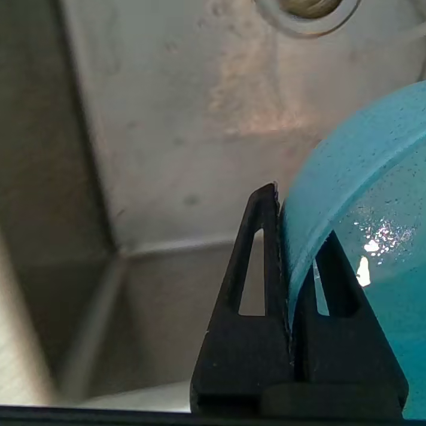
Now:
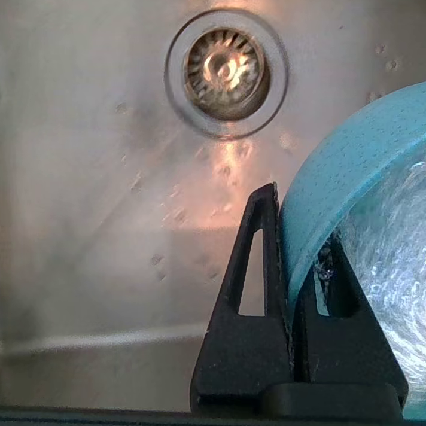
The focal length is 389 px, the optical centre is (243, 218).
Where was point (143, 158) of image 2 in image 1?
[232, 61]
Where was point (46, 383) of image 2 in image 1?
[168, 269]
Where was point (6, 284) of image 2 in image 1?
[122, 189]
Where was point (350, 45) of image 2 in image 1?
out of view
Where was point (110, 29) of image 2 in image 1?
out of view
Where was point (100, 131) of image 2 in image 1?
[193, 38]
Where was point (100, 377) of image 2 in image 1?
[213, 262]
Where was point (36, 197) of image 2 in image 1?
[141, 105]
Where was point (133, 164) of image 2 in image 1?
[223, 67]
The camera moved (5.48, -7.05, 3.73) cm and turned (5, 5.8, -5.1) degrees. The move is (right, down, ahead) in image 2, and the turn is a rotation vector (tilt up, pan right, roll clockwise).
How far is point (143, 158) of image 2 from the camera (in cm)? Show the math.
In image 1: (232, 61)
Lens distortion: small
With the camera's turn undone = (232, 61) rotated by (-5, -5.8, 5.1) degrees = (206, 96)
Parallax in x = 206 − 143 = 63 px
Pixels from centre = 206 − 243 = -37 px
Depth = (focal length × move right − pixels from centre × move ahead) ÷ parallax = (389 × 5.48 − (-37) × 3.73) ÷ 63 = (2131.72 − (-138.01)) ÷ 63 = 2269.73 ÷ 63 = 36.0 cm
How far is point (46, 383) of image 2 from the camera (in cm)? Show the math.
In image 1: (168, 269)
Lens distortion: small
With the camera's turn undone = (168, 269) rotated by (-5, -5.8, 5.1) degrees = (119, 297)
Parallax in y = 297 − 383 = -86 px
Pixels from centre = 297 − 218 = 79 px
Depth = (focal length × move down − pixels from centre × move ahead) ÷ parallax = (389 × (-7.05) − 79 × 3.73) ÷ (-86) = (-2742.45 − 294.67) ÷ (-86) = -3037.12 ÷ (-86) = 35.3 cm
